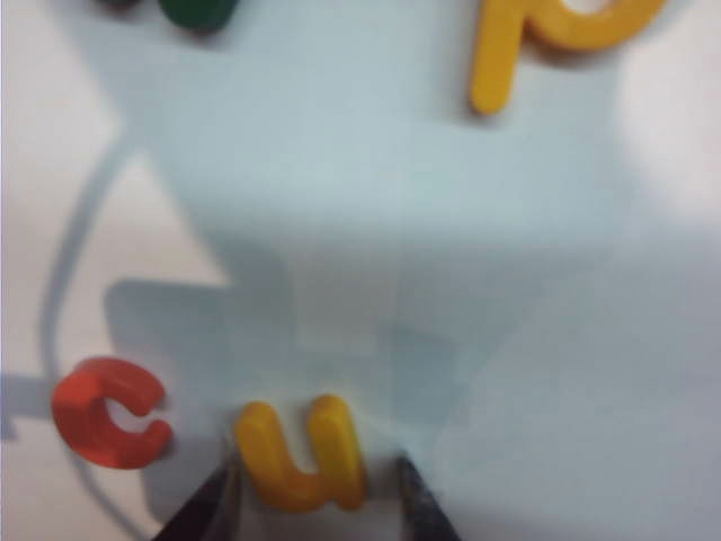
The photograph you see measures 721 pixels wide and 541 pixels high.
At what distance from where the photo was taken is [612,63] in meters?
0.07

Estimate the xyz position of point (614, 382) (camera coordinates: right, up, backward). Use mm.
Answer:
(42, -19, -87)

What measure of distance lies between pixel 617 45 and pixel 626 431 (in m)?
0.06

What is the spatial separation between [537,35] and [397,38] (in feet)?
0.06

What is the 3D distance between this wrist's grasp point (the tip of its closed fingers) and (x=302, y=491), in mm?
9

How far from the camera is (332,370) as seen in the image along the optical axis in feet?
0.31

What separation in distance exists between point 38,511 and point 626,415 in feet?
0.44

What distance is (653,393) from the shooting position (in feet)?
0.28

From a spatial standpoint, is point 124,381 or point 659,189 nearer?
point 659,189

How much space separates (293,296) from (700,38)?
7.0 centimetres

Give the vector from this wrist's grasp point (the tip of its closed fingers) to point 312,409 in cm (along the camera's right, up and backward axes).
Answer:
(-0.1, 1.0, -0.1)

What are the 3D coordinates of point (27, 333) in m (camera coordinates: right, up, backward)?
(-0.067, -0.013, -0.102)

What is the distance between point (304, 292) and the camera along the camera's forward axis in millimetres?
90

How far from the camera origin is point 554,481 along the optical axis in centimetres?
9.7

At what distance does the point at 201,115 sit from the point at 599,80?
5.8 centimetres

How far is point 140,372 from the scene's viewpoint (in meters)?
0.10

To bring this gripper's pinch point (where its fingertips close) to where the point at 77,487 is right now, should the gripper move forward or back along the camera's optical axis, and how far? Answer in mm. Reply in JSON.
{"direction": "forward", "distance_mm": 22}

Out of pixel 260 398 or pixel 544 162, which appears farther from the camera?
pixel 260 398

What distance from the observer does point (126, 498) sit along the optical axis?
117mm

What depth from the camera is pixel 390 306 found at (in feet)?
0.29

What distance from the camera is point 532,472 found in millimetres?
97

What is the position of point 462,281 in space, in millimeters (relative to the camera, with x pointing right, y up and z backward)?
(16, -2, -84)

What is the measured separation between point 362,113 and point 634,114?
0.04 m

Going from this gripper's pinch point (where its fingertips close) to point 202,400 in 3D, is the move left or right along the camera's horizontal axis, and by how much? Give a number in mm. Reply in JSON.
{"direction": "left", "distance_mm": 24}
